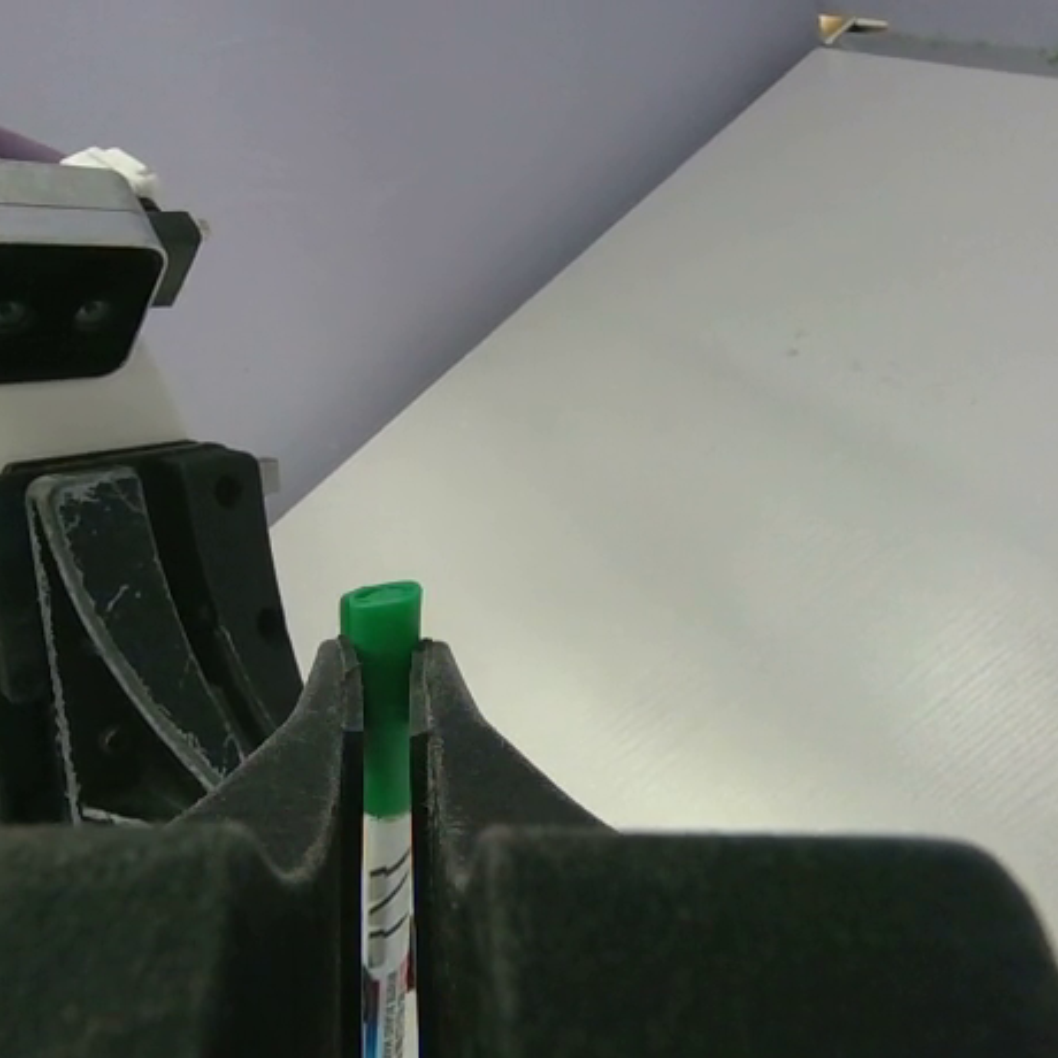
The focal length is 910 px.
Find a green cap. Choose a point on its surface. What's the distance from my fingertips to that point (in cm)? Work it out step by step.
Where the fingertips would meet: at (390, 660), depth ≈ 15.0 cm
Green cap: at (378, 615), depth ≈ 14.1 cm
Forward = object depth − fingertip depth = 14.1 − 15.0 = -0.9 cm
Right of the fingertips ≈ -0.2 cm
Down from the fingertips ≈ -0.8 cm
Distance = √(forward² + right² + down²) = √((-0.9)² + (-0.2)² + (-0.8)²) = 1.2 cm
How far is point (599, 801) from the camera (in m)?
0.42
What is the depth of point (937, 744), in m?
0.35
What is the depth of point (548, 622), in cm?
49.9
